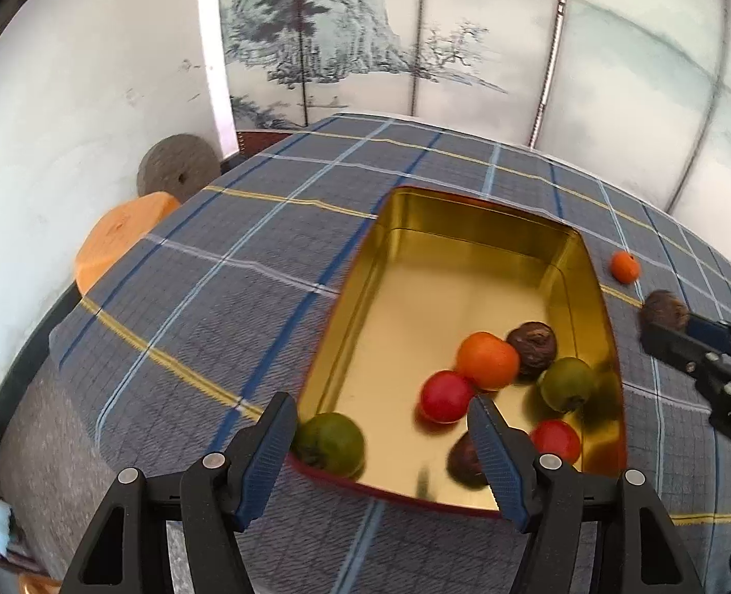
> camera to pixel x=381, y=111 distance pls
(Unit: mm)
Pixel x=381, y=111 sits 1088 mm from the camera.
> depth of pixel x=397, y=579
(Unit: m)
From where the picture was taken, pixel x=397, y=579 is about 0.114 m away.
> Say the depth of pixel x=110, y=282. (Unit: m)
The distance from the camera to pixel x=110, y=282 is 0.261 m.
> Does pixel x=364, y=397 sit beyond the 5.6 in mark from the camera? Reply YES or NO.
YES
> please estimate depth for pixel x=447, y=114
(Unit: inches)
Pixel x=447, y=114 lies at roughly 36.4 in from the camera.
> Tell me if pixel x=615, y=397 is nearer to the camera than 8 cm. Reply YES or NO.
NO
